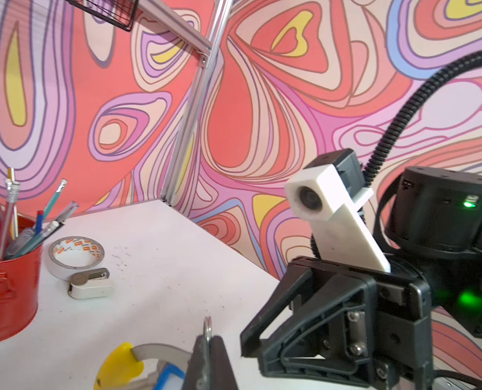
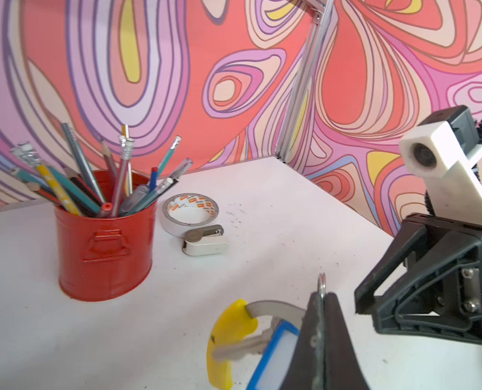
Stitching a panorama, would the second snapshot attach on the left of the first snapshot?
yes
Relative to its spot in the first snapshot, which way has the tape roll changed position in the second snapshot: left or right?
right
